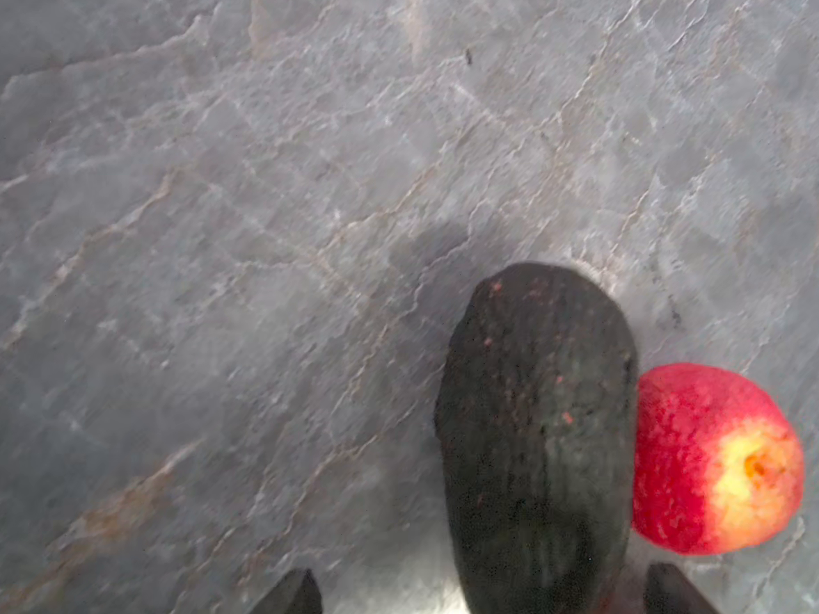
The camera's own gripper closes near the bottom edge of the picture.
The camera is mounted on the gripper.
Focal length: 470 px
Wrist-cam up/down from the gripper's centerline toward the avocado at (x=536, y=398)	Up.
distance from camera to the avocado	0.10 m.
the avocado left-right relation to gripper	Right.
